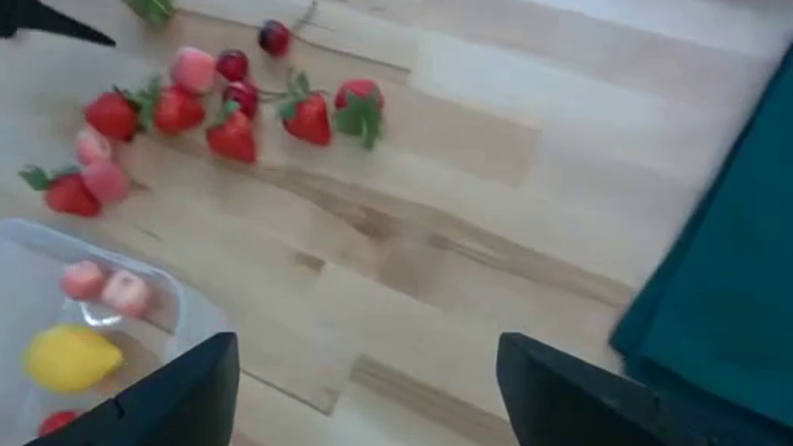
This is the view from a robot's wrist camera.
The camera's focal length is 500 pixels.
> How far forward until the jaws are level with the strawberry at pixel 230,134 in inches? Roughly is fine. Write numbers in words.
ten inches
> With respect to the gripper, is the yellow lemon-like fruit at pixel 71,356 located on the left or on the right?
left
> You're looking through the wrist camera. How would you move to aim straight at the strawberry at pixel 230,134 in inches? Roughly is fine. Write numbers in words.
left three inches, up one inch
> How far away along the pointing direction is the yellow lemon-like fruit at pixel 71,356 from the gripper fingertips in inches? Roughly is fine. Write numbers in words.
seven inches
